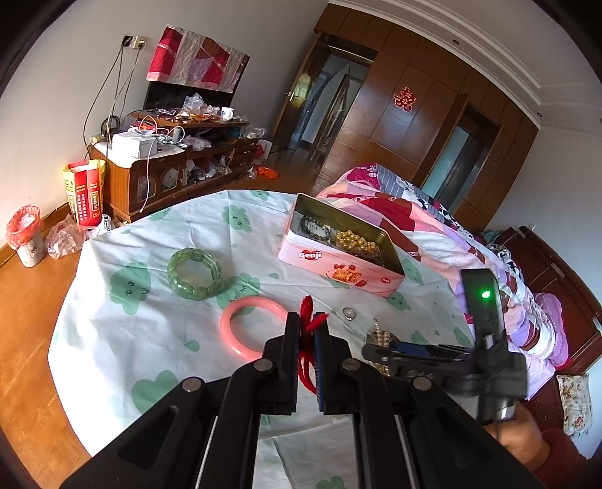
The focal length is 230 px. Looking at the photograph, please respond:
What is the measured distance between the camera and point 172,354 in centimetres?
15.9

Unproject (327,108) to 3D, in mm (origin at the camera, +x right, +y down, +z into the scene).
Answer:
(462, -2865, 3720)

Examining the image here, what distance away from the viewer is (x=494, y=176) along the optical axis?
2.378 metres

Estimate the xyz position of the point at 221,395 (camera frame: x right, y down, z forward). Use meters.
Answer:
(-0.028, 0.047, 0.067)

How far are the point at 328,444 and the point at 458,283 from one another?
74.3 cm

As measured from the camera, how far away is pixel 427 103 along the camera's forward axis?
7.445 ft

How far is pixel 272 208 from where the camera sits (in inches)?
16.89

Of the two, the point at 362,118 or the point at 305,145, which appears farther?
the point at 305,145

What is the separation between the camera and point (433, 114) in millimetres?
2318

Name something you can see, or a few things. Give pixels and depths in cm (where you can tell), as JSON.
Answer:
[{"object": "green bangle", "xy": [195, 273]}, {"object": "pink tin", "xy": [338, 263], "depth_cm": 33.1}, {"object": "red cord necklace", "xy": [309, 347]}, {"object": "pink bangle", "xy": [252, 327]}, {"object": "patterned quilt", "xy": [432, 225], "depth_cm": 91.2}, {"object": "bin", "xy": [26, 237]}]

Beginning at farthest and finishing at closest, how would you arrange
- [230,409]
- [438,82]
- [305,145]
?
[305,145], [438,82], [230,409]

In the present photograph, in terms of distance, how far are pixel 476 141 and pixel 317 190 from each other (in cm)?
280.7

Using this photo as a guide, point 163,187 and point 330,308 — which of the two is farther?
point 163,187

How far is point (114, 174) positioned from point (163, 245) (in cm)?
107.8

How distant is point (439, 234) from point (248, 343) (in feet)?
3.003

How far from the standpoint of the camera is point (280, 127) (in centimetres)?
304.6

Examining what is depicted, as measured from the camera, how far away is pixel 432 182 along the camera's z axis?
11.094 feet

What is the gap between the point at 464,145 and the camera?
2.878 metres
